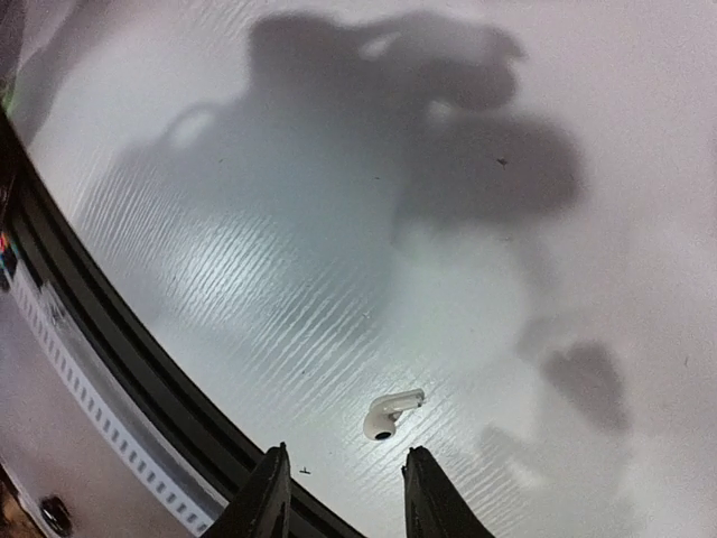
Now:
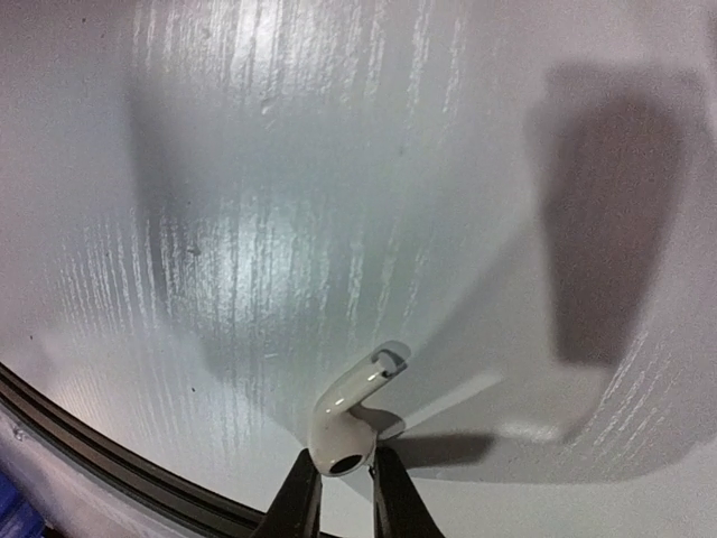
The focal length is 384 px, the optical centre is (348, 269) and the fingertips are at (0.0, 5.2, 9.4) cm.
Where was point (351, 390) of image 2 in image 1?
[402, 405]
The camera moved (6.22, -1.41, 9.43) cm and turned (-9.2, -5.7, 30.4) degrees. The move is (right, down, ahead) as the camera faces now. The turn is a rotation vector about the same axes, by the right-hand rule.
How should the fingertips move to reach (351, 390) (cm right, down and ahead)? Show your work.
In image 1: (402, 405)
Lens distortion: too large to triangulate
Estimated depth: about 8.0 cm
Right of the camera = (x - centre x) * depth / focal length = (351 - 348) * 8.0 / 384 = 0.1 cm
Down from the camera = (y - centre y) * depth / focal length = (390 - 269) * 8.0 / 384 = 2.5 cm
From the fingertips = (right, down, depth) - fingertips = (0.1, 2.5, 8.0) - (0.0, 5.2, 9.4) = (0.1, -2.7, -1.4) cm
Between the fingers? no
